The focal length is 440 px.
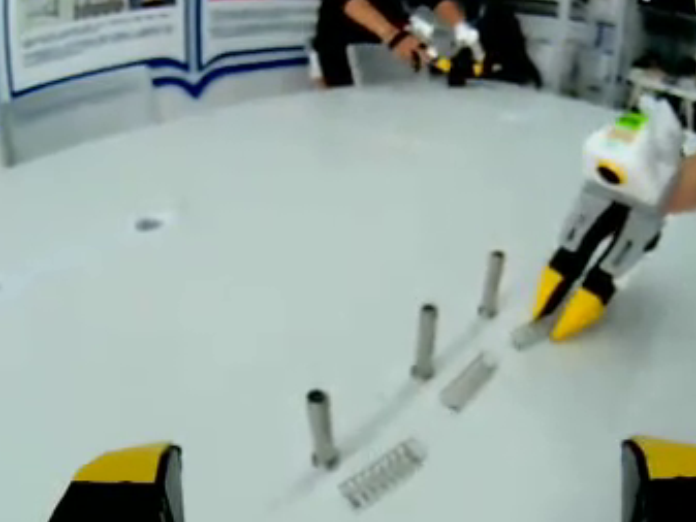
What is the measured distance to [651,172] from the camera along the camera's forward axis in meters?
0.256

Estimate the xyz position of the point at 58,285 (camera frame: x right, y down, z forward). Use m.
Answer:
(-0.302, 0.028, 0.383)

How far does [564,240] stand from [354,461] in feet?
0.799

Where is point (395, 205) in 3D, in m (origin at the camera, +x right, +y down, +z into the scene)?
(0.059, -0.070, 0.545)

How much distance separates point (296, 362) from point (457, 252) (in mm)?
215

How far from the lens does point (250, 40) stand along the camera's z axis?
7.228 feet

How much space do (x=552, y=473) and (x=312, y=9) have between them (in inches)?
108.53

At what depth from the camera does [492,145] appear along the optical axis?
803 millimetres

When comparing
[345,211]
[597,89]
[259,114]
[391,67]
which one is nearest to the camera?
[345,211]

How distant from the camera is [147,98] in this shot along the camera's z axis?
959mm

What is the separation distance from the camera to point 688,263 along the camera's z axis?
41.5 cm

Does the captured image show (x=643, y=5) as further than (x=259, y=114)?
Yes

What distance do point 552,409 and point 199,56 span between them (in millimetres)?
2322

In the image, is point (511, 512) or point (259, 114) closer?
point (511, 512)

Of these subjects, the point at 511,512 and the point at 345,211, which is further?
the point at 345,211

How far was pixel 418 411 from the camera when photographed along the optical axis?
26.9cm

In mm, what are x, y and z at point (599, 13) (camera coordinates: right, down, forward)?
(1874, -1892, 2530)

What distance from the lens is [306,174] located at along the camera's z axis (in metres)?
0.640

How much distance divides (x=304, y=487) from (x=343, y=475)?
2.4cm

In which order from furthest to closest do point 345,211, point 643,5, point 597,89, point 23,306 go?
point 643,5, point 597,89, point 345,211, point 23,306

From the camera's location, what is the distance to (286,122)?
37.21 inches

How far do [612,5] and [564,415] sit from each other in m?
3.502

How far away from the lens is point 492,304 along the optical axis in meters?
0.343
